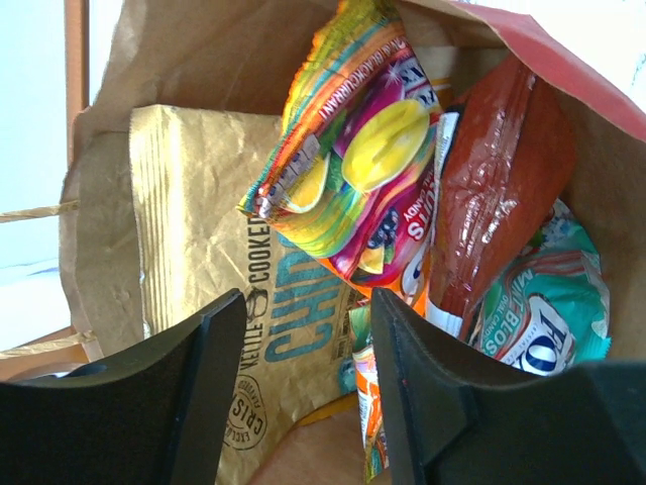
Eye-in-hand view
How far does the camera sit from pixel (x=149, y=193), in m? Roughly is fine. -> Depth: 0.19 m.
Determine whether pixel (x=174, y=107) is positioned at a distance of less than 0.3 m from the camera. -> yes
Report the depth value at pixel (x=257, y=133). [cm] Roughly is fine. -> Roughly 21 cm.
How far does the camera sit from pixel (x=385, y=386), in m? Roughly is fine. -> Maybe 0.12 m.
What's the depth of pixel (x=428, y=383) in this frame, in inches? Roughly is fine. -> Approximately 3 in.
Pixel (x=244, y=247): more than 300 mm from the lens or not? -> no
